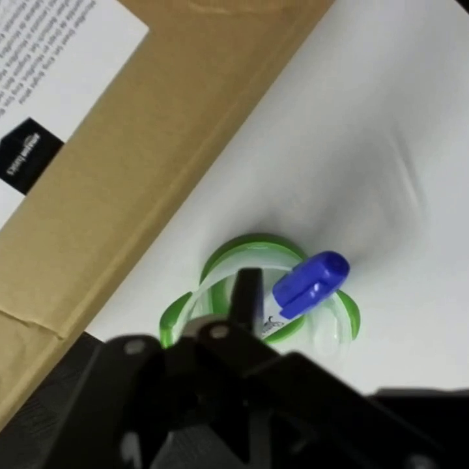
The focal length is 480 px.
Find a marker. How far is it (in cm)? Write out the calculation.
Pixel: (307, 287)
Endpoints: (288, 273), (312, 308)
Apparent size = sqrt((312 - 288)**2 + (308 - 273)**2) = 42 px
Physical size ~ 1.9 cm
Depth = focal length * physical size / apparent size = 480 * 1.9 / 42 = 21.7 cm
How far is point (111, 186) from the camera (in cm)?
19.7
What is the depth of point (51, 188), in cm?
19.4
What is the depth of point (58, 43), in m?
0.18
